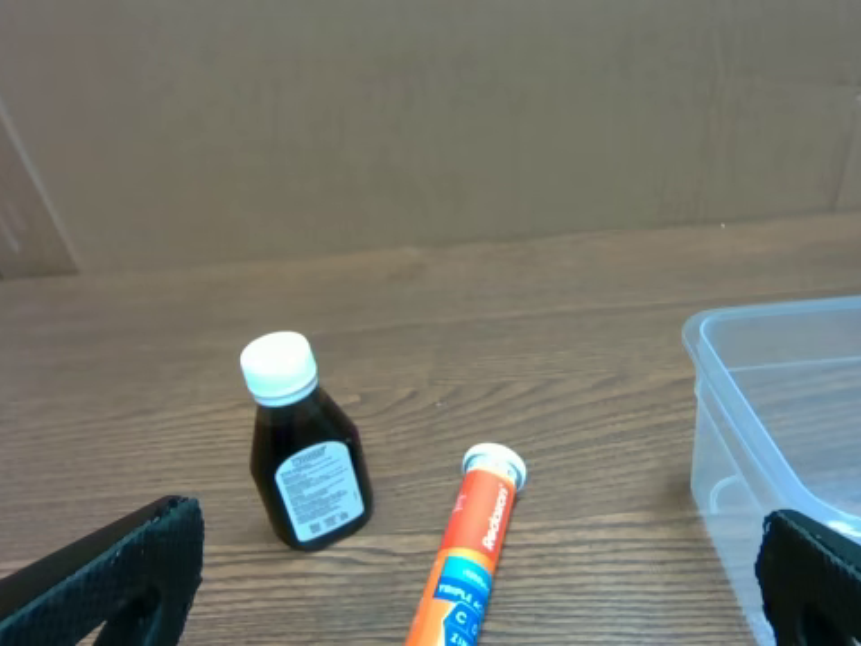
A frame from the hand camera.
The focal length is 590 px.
Prompt: If you stuck a marker halfway between the orange tube and the white cap at (280, 368), which side of the marker would the orange tube be on, right or left?
Response: right

Prompt: Turning the photo 90 degrees so its right edge becomes the bottom, would the dark bottle at (307, 458) be below or above the gripper?
Response: above

Prompt: If the photo were rotated 90 degrees clockwise, would the orange tube appear below or above the white cap at (280, 368)?
Response: below

Prompt: Sliding a ruler held flat across the picture from its top edge downward, which of the orange tube or the white cap at (280, 368) does the ruler reach first?
Response: the white cap

